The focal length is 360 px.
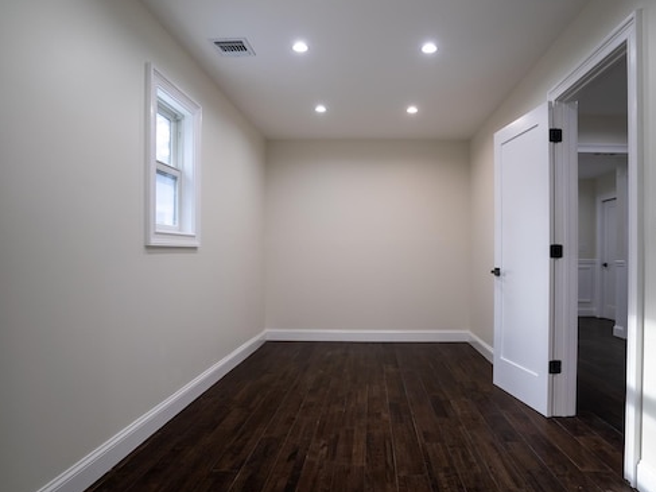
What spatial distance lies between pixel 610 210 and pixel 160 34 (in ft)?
22.6

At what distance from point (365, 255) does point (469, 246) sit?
1285 mm

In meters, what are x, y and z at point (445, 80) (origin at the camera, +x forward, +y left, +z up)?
(2.91, -0.96, 1.34)

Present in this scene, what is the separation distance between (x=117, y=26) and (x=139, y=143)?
58 centimetres

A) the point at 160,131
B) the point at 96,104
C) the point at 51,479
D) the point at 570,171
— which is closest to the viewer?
the point at 51,479

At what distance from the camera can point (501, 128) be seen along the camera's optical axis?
315 centimetres

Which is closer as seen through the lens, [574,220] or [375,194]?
[574,220]

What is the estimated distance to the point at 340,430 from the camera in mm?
2138

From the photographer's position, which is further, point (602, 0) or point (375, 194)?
point (375, 194)

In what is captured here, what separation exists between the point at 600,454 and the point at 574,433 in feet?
0.80

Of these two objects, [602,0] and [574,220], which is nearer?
[602,0]

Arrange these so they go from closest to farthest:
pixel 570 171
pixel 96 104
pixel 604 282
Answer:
pixel 96 104, pixel 570 171, pixel 604 282

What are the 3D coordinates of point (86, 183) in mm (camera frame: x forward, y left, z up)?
(1803, 1093, 281)

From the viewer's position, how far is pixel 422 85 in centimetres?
302

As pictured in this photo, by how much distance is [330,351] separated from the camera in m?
4.02

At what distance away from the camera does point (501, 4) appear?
2013 millimetres

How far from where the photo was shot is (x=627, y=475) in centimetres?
152

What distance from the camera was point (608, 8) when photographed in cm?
177

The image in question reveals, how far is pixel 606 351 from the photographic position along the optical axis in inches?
148

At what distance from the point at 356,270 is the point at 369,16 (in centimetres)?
285

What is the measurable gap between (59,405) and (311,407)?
1417 millimetres

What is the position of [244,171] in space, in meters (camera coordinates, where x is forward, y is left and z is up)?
(3.96, 0.85, 0.77)

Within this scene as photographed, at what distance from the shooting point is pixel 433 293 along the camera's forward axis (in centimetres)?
438
